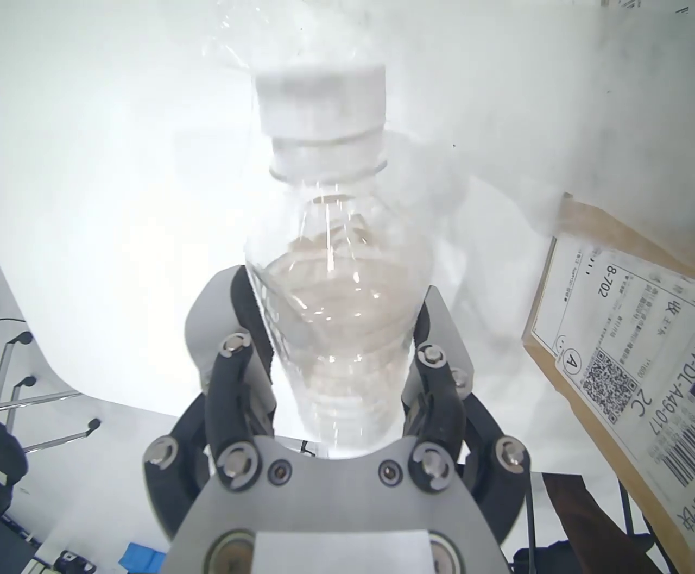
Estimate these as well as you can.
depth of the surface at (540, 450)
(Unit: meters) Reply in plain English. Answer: The camera is separated from the surface at (540, 450) by 0.255 meters.
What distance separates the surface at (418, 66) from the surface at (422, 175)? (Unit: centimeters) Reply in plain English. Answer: Between the surface at (418, 66) and the surface at (422, 175), the distance is 5.7 centimeters.
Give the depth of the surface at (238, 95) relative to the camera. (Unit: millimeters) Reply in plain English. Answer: In this image, the depth of the surface at (238, 95) is roughly 149 millimeters.
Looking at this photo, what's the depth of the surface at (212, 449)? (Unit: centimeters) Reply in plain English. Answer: The surface at (212, 449) sits 6.3 centimeters from the camera.
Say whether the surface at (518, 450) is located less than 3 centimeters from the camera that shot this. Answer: no
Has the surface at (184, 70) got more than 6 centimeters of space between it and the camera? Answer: yes
